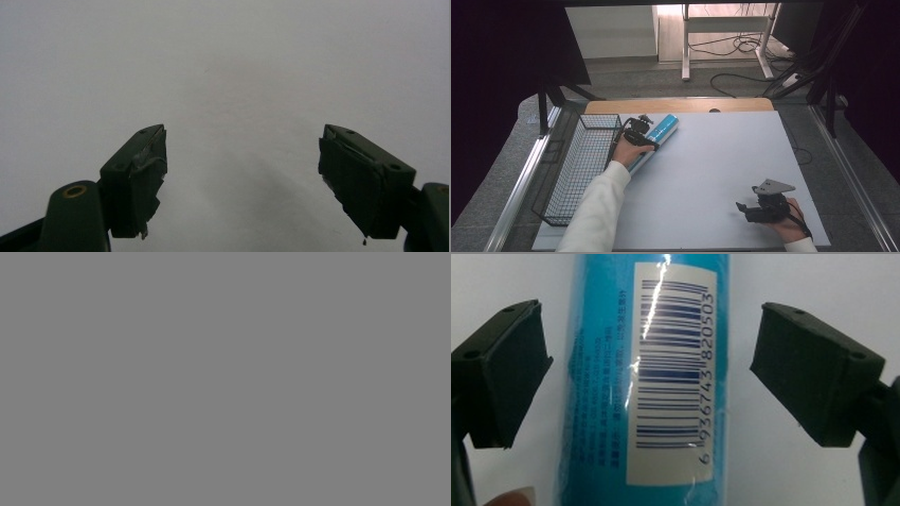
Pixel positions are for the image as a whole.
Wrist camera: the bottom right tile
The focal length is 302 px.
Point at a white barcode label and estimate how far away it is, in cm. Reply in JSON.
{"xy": [674, 369], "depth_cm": 8.0}
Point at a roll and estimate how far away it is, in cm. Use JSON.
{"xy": [652, 321], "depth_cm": 8.0}
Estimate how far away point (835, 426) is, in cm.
7.9
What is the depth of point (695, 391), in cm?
8.1
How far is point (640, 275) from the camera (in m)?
0.08
